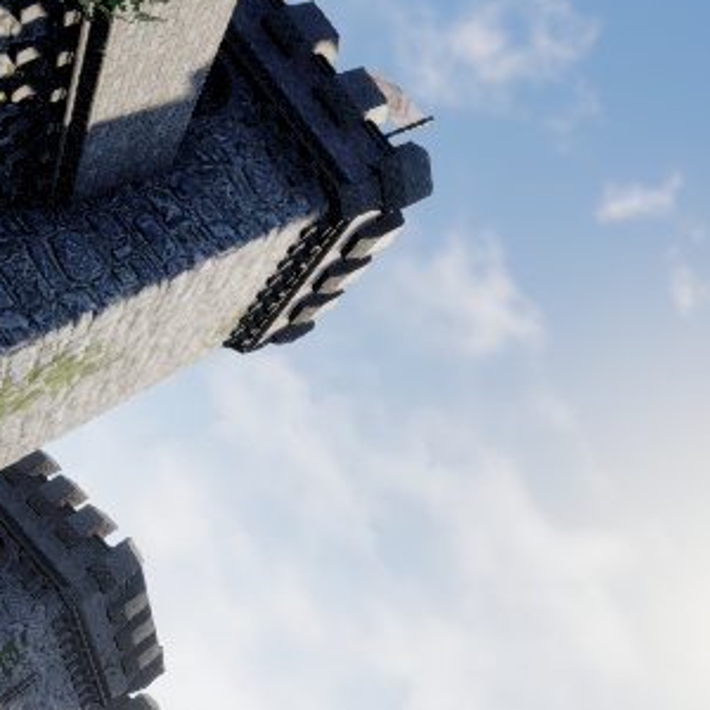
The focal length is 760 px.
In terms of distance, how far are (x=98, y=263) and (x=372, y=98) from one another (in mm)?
8918

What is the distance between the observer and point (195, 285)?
1993 cm

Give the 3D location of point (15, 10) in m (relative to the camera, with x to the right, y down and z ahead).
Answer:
(-5.11, -5.39, 12.26)

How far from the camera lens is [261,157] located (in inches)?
807

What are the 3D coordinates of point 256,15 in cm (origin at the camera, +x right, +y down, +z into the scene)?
(-276, -988, 2167)

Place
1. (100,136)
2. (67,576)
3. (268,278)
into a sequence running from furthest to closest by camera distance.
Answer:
(67,576)
(268,278)
(100,136)

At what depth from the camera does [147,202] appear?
61.6 feet

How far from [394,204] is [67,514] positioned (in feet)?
88.3

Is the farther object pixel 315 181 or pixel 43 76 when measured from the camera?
pixel 315 181

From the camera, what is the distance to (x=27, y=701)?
40.7m

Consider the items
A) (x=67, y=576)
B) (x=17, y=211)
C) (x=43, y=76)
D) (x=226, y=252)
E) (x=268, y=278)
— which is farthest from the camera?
(x=67, y=576)

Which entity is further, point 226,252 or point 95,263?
point 226,252

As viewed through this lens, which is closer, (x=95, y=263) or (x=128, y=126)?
(x=128, y=126)

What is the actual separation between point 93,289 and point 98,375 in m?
4.98

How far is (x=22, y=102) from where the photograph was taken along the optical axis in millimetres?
14610

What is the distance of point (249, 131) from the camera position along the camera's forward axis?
2066 centimetres

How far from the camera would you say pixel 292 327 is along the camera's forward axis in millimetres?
30169

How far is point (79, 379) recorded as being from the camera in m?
21.3

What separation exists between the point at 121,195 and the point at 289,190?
4.13 meters

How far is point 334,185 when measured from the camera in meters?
20.6

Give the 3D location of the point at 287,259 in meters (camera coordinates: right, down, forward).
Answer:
(-1.87, -3.01, 22.98)

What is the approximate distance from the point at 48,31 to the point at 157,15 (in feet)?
5.64

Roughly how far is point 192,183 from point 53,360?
5.14m
